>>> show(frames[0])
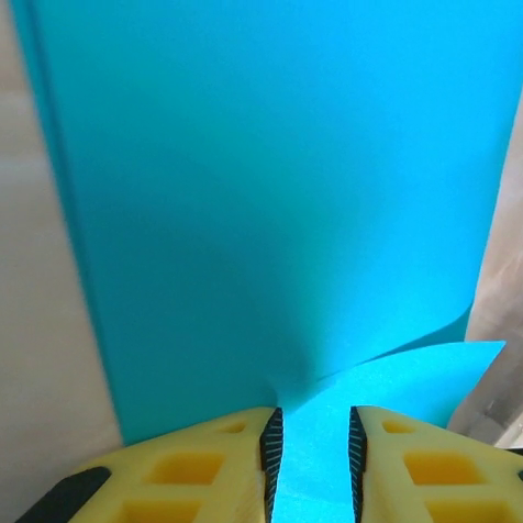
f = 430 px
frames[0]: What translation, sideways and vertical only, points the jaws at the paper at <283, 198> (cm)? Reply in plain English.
Shift 0.5cm to the left and 5.0cm up.
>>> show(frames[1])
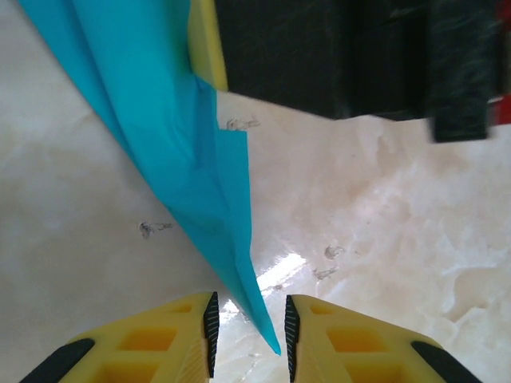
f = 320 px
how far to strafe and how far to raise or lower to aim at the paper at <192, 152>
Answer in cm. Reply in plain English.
Shift 2.3cm to the left and 3.4cm up.
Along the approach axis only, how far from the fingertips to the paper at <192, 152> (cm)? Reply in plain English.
4.4cm.
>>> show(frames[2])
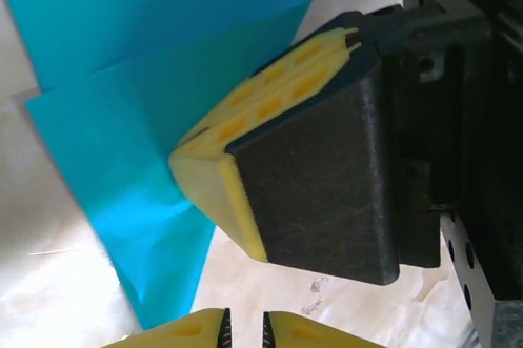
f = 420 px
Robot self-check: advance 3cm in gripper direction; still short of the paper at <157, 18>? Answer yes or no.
Yes.
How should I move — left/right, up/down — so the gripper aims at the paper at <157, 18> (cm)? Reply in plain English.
2.7cm to the left and 6.1cm up.
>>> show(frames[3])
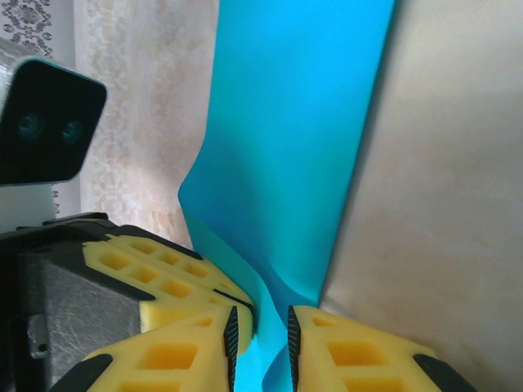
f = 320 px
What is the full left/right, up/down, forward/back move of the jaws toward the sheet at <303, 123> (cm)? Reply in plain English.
I'd say 1.3cm to the right, 4.9cm up and 3.7cm forward.
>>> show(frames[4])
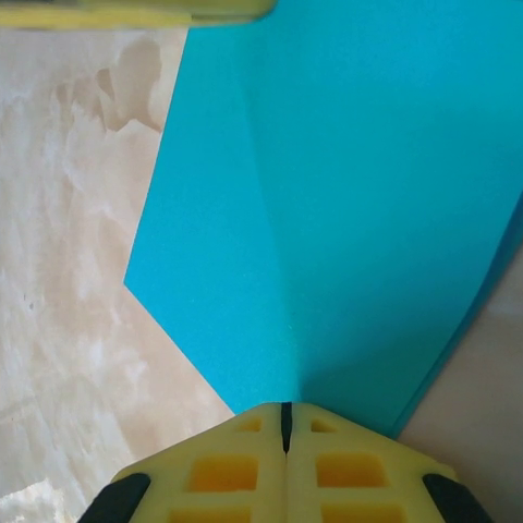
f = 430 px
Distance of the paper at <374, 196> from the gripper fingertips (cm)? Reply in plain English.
About 5.3cm from the paper at <374, 196>.
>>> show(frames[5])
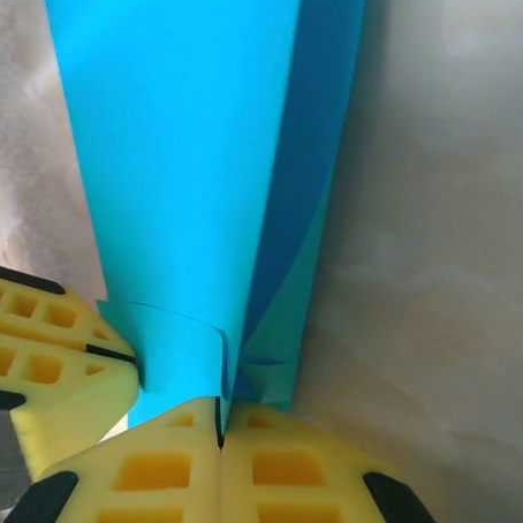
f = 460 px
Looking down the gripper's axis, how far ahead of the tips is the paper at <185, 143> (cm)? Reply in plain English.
2.8cm forward.
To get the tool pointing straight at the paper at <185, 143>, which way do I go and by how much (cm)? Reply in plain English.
I'd say 0.8cm to the left and 5.1cm up.
